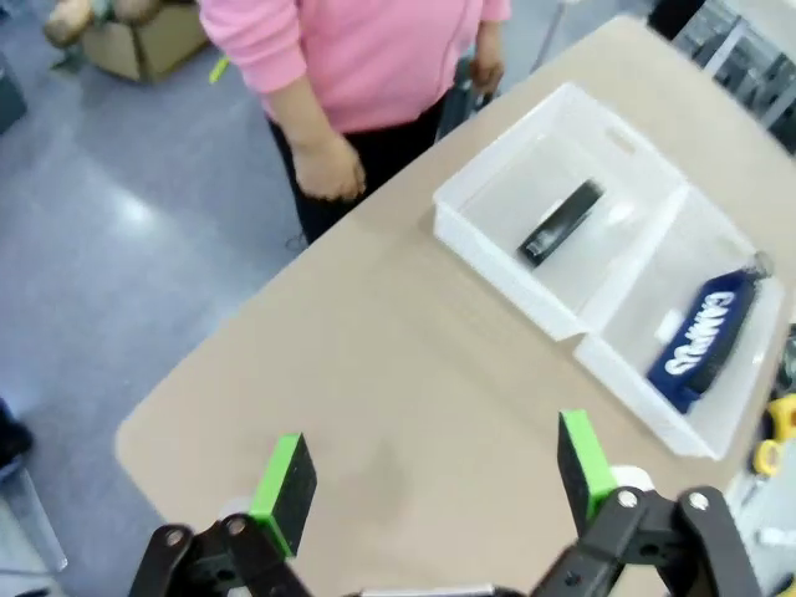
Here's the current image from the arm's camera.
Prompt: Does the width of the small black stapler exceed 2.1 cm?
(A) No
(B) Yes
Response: B

